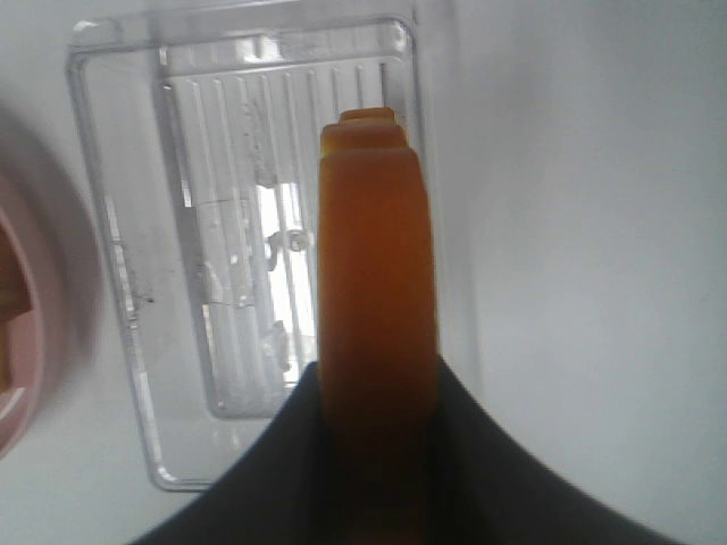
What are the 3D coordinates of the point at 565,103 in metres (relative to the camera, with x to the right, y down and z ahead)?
(0.086, -0.063, 0.245)

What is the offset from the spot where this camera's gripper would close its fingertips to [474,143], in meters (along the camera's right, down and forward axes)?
(0.049, -0.079, 0.133)

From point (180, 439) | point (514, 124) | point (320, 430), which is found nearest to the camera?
point (320, 430)

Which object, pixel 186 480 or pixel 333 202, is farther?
pixel 186 480

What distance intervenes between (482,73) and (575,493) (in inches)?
8.16

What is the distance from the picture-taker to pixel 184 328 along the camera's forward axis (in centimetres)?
29.0

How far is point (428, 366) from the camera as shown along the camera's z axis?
0.09 meters

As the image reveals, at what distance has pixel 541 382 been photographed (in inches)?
10.75

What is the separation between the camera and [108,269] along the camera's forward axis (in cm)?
28.8

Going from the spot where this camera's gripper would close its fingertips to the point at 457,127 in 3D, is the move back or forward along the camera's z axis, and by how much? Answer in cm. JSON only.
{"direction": "forward", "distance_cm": 13.2}

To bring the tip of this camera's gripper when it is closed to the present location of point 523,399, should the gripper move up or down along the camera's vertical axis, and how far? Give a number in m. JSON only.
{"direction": "down", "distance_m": 0.040}

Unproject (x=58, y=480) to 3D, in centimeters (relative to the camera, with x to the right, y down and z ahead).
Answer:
(-17.0, 12.8, 31.9)

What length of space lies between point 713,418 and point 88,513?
0.33 metres

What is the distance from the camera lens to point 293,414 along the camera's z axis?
0.09m

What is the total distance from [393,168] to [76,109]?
0.23 m

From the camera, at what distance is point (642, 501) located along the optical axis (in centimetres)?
27.9

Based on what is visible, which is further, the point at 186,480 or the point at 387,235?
the point at 186,480

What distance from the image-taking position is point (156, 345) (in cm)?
29.4

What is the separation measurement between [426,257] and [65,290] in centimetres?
25.1

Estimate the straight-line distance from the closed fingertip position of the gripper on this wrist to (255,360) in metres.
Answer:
0.18

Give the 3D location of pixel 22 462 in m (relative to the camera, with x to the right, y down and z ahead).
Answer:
(-0.190, 0.118, 0.320)

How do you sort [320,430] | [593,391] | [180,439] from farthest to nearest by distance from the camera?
[180,439] > [593,391] > [320,430]

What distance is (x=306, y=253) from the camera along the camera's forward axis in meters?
0.27

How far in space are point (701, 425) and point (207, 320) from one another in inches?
9.51

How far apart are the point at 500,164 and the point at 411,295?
0.581 feet

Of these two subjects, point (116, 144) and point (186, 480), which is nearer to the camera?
point (116, 144)

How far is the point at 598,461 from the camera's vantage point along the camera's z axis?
278 mm
